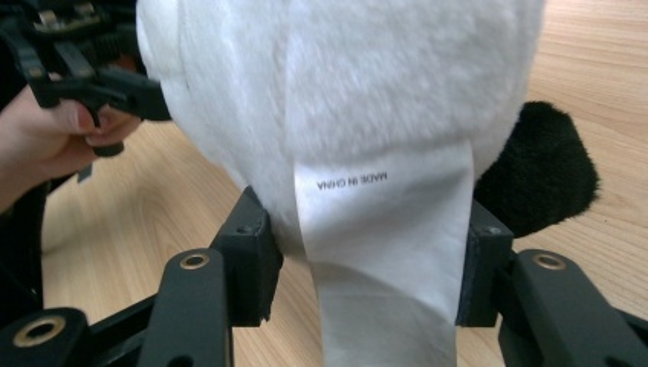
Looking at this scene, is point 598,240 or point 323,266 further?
point 598,240

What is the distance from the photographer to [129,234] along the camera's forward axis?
330 millimetres

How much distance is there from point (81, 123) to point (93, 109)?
0.053 feet

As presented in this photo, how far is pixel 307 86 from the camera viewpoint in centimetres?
6.5

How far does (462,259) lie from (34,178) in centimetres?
32.7

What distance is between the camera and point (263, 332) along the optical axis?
0.213 meters

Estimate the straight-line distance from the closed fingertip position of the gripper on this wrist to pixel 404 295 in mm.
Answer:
40

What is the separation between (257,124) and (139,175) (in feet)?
1.246

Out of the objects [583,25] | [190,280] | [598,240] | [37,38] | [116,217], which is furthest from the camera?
[116,217]

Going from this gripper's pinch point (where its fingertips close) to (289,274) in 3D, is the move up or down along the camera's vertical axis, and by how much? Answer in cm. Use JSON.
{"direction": "down", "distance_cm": 5.5}

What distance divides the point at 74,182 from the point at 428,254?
20.38 inches

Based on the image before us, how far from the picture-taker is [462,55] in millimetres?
60

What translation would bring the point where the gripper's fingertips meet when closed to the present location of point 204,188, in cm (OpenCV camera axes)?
(-12.7, -0.4, 21.8)

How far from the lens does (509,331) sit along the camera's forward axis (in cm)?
6.9

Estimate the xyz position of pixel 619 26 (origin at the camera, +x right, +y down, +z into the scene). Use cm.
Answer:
(23.1, -12.3, 25.7)

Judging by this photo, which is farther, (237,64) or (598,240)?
(598,240)

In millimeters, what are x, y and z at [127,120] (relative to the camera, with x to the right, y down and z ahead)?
(-149, -49, 253)

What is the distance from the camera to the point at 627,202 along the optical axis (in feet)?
0.590

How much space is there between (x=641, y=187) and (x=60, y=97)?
0.328 meters

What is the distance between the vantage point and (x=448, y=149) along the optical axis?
0.067 meters

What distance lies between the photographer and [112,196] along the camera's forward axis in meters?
0.387

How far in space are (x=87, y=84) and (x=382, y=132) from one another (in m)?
0.181

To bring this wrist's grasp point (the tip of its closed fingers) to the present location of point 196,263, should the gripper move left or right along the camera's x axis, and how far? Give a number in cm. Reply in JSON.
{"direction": "left", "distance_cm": 3.6}

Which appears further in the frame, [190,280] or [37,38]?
[37,38]

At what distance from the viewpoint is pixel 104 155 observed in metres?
0.271

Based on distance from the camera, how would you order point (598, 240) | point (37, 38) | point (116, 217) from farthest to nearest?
1. point (116, 217)
2. point (37, 38)
3. point (598, 240)

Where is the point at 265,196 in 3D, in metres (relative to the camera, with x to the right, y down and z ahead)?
(-0.015, 0.003, 0.086)
